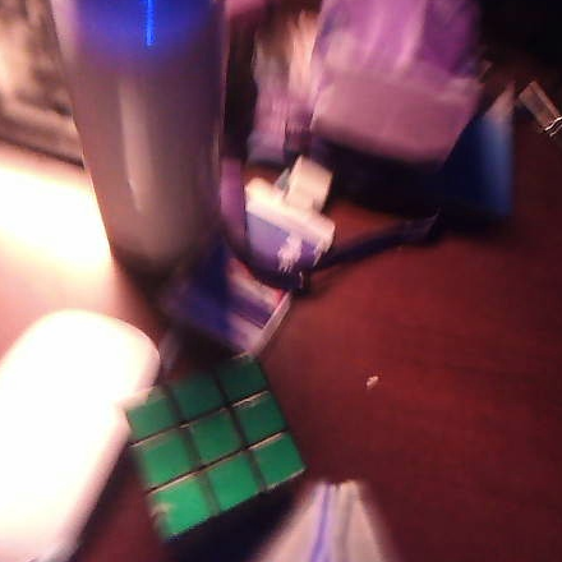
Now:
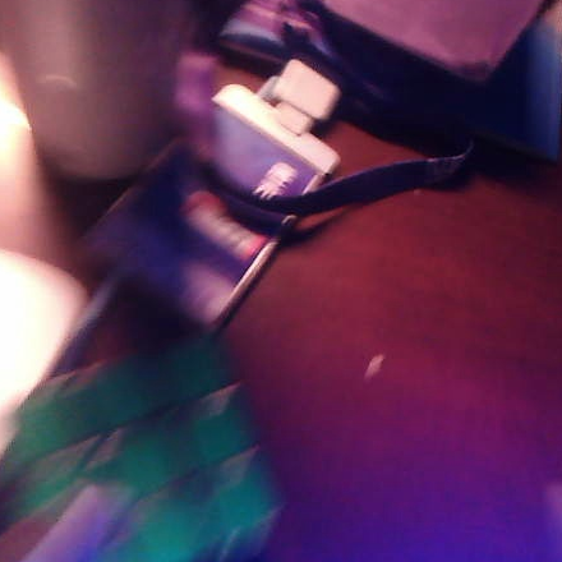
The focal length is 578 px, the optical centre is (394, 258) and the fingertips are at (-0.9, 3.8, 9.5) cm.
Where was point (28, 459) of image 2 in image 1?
[131, 440]
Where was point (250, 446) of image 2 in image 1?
[287, 429]
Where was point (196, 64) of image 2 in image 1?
[230, 167]
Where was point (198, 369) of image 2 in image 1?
[244, 379]
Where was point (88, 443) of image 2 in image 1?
[171, 431]
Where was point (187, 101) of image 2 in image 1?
[224, 195]
